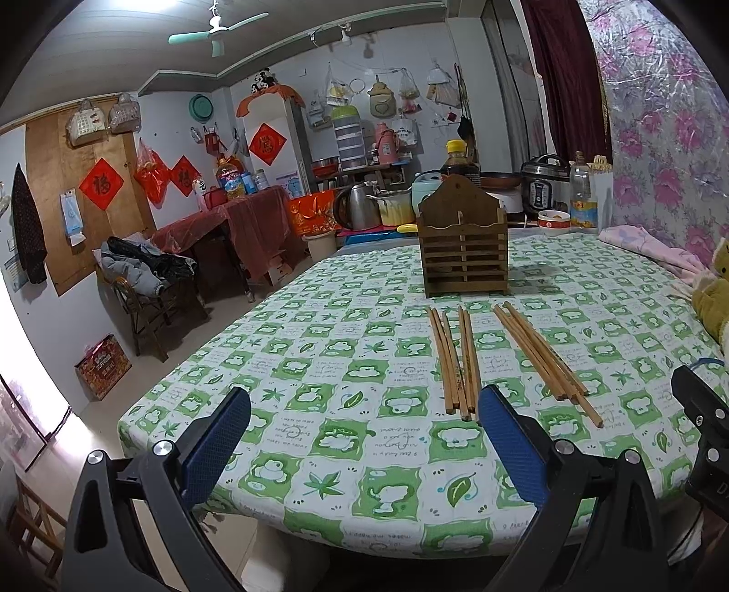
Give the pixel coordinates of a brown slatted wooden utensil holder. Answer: (462, 248)
